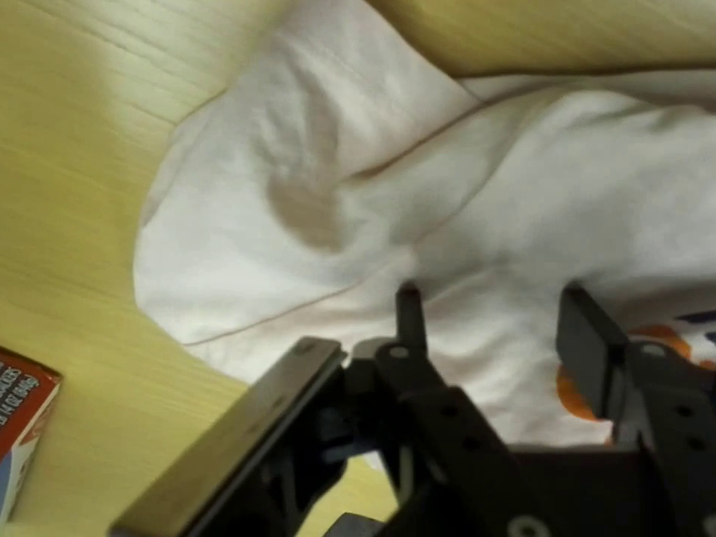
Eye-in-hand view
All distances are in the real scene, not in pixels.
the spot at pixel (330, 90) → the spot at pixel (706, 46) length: 11 centimetres.
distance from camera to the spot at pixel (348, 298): 17 centimetres.
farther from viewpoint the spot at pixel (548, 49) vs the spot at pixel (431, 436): The spot at pixel (548, 49).
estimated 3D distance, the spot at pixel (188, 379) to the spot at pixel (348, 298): 13 centimetres.
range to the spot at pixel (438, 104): 16 centimetres.
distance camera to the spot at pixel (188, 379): 26 centimetres.
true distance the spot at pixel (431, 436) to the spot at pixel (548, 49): 12 centimetres.
